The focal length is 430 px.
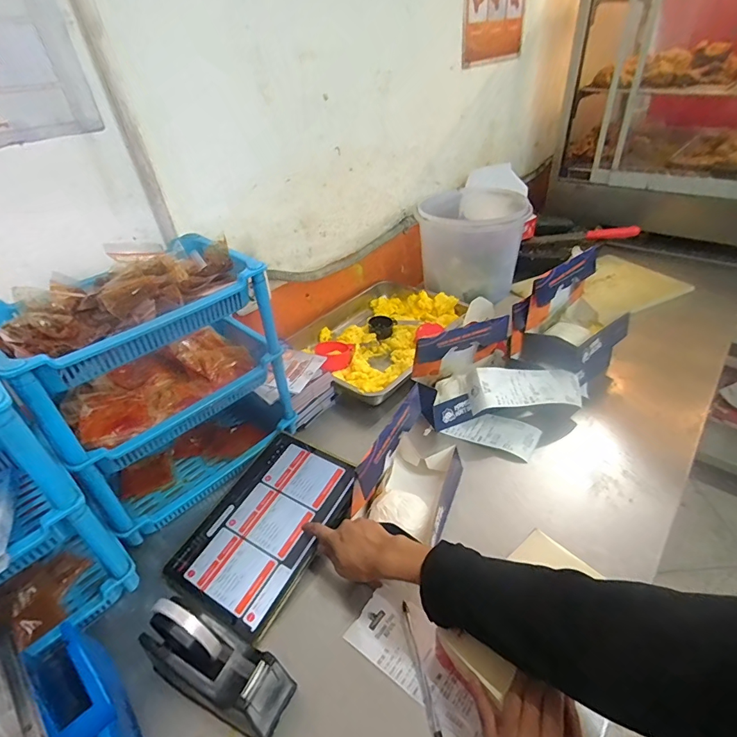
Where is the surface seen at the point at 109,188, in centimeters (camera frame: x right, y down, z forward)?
(-36.8, -25.6, 61.1)

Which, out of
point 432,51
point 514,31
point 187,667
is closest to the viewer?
point 187,667

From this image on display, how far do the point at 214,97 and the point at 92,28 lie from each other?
0.172 m

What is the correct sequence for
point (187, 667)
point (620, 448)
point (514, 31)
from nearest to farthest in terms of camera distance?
point (187, 667), point (620, 448), point (514, 31)

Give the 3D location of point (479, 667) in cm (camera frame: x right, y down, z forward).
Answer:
(10.4, 28.0, 40.3)

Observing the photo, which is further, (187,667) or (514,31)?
(514,31)

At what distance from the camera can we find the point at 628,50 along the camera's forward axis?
1128mm

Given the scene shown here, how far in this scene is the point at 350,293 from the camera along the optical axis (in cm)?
106.1

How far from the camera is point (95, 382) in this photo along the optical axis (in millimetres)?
603

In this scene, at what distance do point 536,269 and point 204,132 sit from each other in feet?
2.868

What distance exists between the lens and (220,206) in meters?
0.736

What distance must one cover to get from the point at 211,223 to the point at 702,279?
1292 millimetres

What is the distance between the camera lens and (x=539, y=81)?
3.922 ft

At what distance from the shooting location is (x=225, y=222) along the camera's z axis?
0.750 m

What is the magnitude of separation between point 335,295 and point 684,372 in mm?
782

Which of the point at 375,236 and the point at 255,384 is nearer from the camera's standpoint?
the point at 255,384

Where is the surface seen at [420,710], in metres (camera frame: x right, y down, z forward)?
(0.052, 0.343, 0.431)

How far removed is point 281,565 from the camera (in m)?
0.549

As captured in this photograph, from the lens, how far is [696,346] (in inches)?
38.51

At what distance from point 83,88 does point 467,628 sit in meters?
0.765

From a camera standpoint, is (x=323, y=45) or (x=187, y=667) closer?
(x=187, y=667)

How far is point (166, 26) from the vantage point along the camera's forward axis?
57.7cm

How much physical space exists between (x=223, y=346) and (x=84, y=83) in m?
0.377
